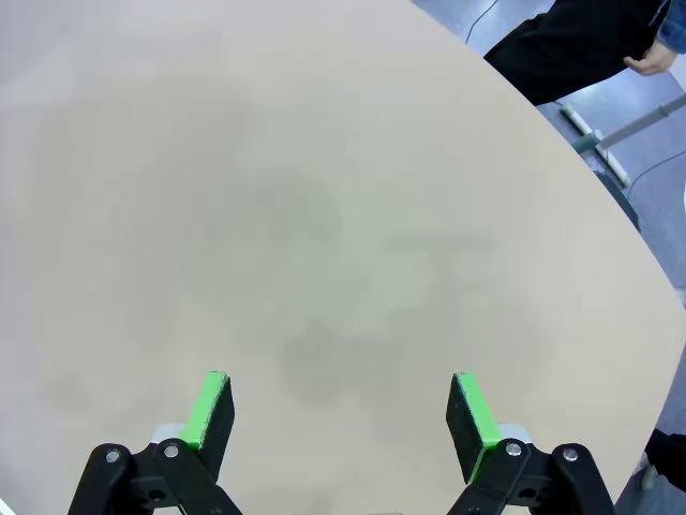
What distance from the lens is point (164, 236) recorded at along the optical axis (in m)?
0.244

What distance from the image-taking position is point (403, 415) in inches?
10.24

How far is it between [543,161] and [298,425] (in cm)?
31.0

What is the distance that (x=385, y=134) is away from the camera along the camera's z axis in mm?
290

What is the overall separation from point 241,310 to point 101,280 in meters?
0.103

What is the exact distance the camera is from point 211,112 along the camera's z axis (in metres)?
0.264

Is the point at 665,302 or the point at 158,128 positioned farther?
the point at 665,302

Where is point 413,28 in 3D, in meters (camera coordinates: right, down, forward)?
(0.066, -0.225, 0.318)

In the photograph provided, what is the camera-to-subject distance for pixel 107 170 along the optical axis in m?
0.241

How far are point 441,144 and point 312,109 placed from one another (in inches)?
4.21

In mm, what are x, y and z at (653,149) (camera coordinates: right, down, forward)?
(1793, -668, 1658)

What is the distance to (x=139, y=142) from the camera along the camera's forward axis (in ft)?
0.819

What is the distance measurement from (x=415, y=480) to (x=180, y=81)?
0.354 metres

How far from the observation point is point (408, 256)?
10.95 inches

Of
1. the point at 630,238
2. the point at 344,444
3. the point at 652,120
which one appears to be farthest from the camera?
the point at 652,120

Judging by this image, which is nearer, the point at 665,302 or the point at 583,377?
the point at 583,377

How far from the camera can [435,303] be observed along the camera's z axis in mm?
277

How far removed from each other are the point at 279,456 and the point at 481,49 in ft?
5.758

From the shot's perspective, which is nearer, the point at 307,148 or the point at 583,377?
the point at 307,148

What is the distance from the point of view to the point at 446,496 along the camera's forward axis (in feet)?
0.843

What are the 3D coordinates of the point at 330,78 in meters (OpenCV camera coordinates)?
(-0.011, -0.150, 0.288)

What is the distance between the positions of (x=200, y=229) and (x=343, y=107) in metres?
0.142

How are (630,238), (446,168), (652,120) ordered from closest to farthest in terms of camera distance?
(446,168), (630,238), (652,120)
